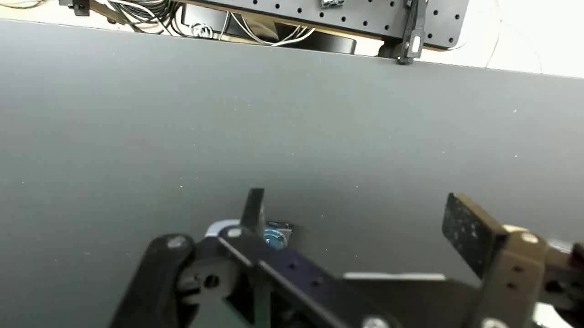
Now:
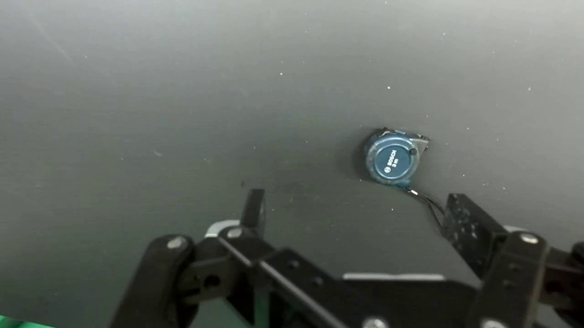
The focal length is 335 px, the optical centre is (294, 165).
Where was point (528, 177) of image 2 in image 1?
[371, 246]
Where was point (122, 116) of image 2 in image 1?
[53, 226]
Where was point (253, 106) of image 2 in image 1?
[162, 211]
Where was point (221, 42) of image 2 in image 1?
[132, 167]
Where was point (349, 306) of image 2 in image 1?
on the gripper
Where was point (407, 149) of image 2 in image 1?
[276, 237]
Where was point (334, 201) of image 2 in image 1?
hidden
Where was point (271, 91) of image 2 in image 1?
[174, 199]
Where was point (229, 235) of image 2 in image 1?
on the gripper
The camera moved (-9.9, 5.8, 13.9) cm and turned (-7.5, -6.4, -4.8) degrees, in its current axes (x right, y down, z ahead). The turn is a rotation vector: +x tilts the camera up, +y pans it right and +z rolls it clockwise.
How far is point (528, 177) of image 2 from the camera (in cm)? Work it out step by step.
Match in image 1: (371, 246)
Lens distortion: small
With the camera's turn undone = (371, 246) rotated by (7.5, 6.4, 4.8) degrees = (404, 210)
Disparity in x = 404 - 528 = -124 px
Pixels from centre = 404 - 294 = 110 px
Depth = (focal length * move right - pixels from centre * move ahead) / disparity = (335 * (-9.9) - 110 * 13.9) / (-124) = (-3316.5 - 1529) / (-124) = -4845.5 / (-124) = 39.1 cm
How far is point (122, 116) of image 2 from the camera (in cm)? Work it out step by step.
Match in image 1: (53, 226)
Lens distortion: small
With the camera's turn undone = (53, 226) rotated by (7.5, 6.4, 4.8) degrees = (106, 162)
Disparity in y = 162 - 116 = 46 px
Pixels from centre = 162 - 165 = -3 px
Depth = (focal length * move down - pixels from centre * move ahead) / disparity = (335 * 5.8 - (-3) * 13.9) / 46 = (1943 - (-41.7)) / 46 = 1984.7 / 46 = 43.1 cm
